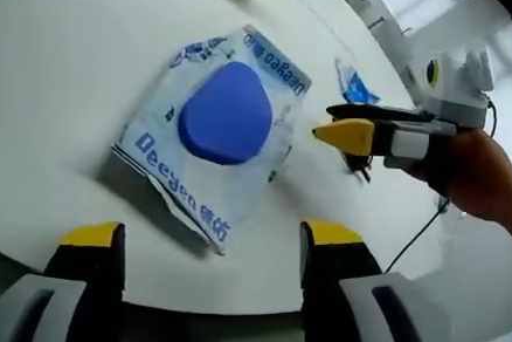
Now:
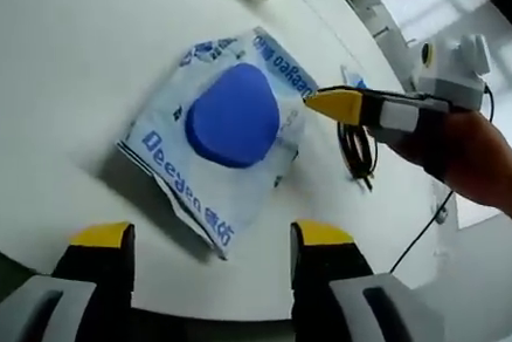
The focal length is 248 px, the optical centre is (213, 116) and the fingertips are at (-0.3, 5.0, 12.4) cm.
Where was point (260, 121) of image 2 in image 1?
[252, 118]
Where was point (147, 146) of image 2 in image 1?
[141, 148]
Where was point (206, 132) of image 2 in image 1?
[198, 132]
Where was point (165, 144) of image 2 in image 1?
[158, 145]
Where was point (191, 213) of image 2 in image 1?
[186, 211]
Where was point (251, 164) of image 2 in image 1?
[245, 160]
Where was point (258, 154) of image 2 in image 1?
[252, 150]
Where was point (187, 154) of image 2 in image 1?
[180, 153]
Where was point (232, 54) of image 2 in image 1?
[222, 53]
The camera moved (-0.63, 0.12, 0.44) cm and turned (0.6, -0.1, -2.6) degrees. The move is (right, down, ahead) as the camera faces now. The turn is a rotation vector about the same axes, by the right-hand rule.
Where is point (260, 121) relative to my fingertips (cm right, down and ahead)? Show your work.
In image 1: (252, 118)
Lens distortion: small
With the camera's turn undone = (252, 118) rotated by (-0.6, 0.1, 2.6) degrees = (252, 122)
Parallax in x = 252 - 260 = -8 px, too small to triangulate
Depth by eye ≈ 21.9 cm
Right of the camera = (x - centre x) × depth / focal length = (260 - 213) × 21.9 / 248 = 4.2 cm
Down from the camera = (y - centre y) × depth / focal length = (121 - 116) × 21.9 / 248 = 0.4 cm
Offset = (right, down, depth) - fingertips = (4.2, 0.4, 21.9) - (-0.3, 5.0, 12.4) = (4.5, -4.6, 9.5) cm
If I closed now, would that point be between the fingertips? no
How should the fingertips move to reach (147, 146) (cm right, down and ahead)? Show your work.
In image 1: (141, 148)
Lens distortion: small
With the camera's turn undone = (141, 148) rotated by (-0.6, 0.1, 2.6) degrees = (140, 147)
Parallax in x = 140 - 147 = -7 px, too small to triangulate
Depth by eye ≈ 13.4 cm
Right of the camera = (x - centre x) × depth / focal length = (147 - 213) × 13.4 / 248 = -3.6 cm
Down from the camera = (y - centre y) × depth / focal length = (146 - 116) × 13.4 / 248 = 1.6 cm
Offset = (right, down, depth) - fingertips = (-3.6, 1.6, 13.4) - (-0.3, 5.0, 12.4) = (-3.3, -3.4, 1.0) cm
If I closed now, would that point be between the fingertips? no
